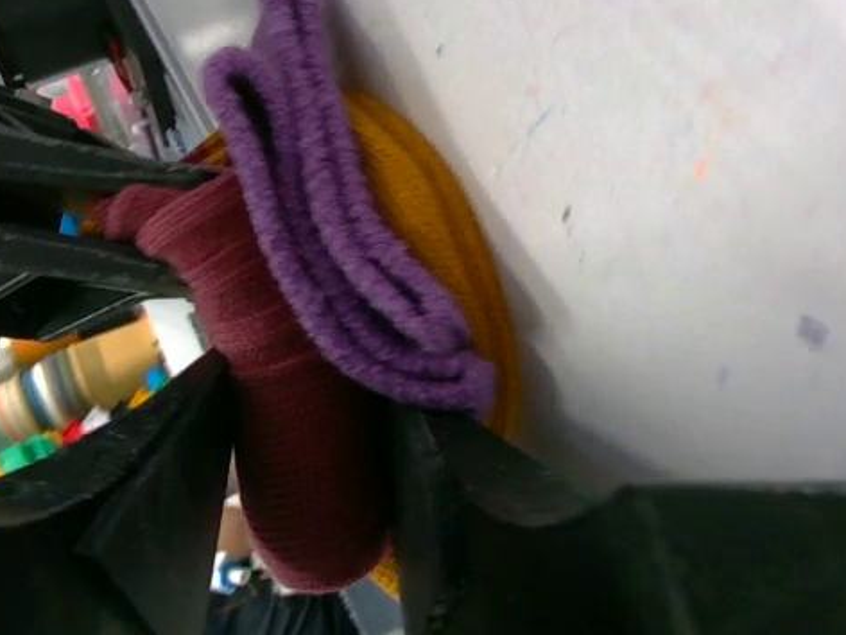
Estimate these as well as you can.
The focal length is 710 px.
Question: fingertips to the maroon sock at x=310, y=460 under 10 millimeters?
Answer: no

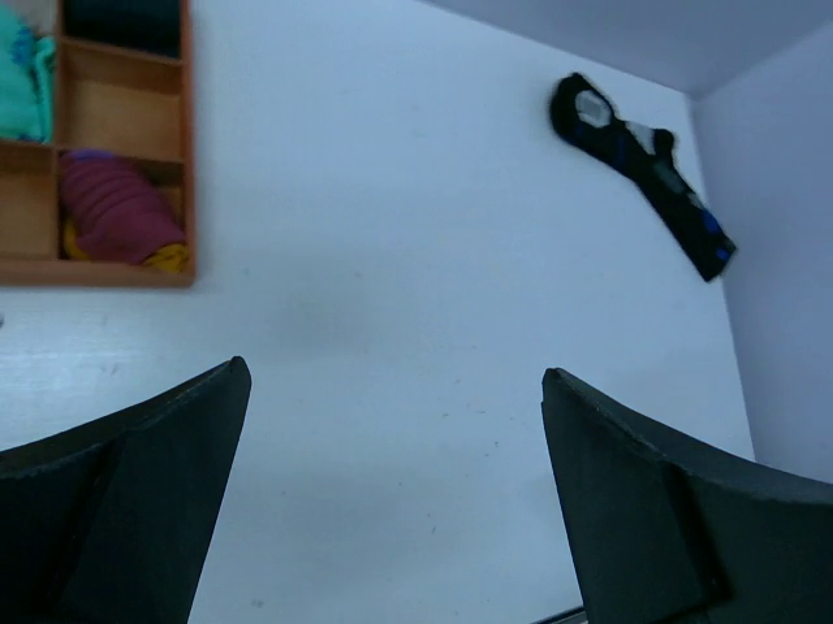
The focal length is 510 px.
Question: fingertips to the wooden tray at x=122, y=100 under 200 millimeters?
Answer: no

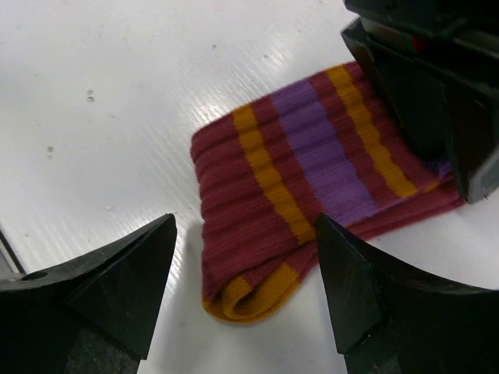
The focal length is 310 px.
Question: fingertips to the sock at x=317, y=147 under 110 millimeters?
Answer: yes

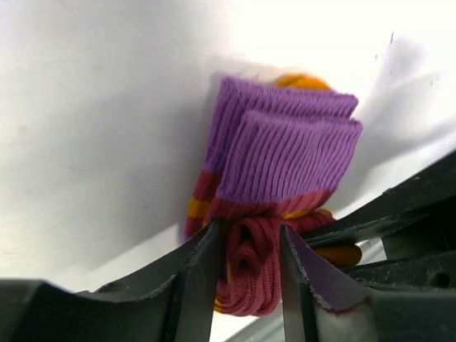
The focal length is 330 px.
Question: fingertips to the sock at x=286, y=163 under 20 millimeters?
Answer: no

